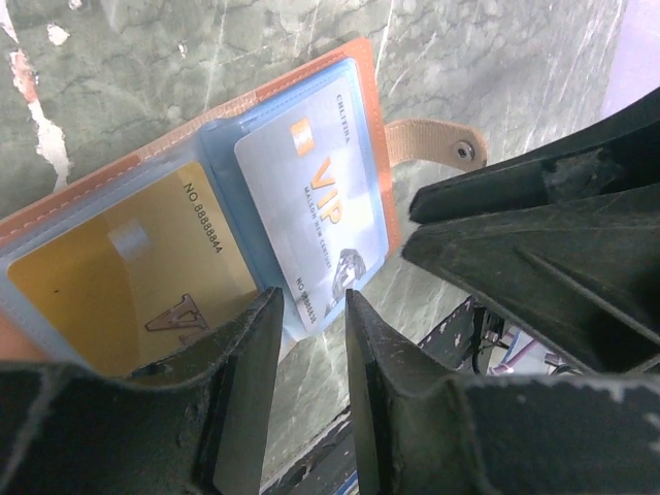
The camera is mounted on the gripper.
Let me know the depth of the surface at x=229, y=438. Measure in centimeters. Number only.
7
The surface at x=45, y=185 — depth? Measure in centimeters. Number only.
10
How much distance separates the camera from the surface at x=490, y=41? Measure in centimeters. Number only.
24
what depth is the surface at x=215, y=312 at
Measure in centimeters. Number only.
13
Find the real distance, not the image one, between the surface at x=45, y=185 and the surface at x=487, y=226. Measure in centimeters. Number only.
12
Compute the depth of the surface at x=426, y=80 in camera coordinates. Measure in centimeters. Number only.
20
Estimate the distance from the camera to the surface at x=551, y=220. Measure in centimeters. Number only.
11
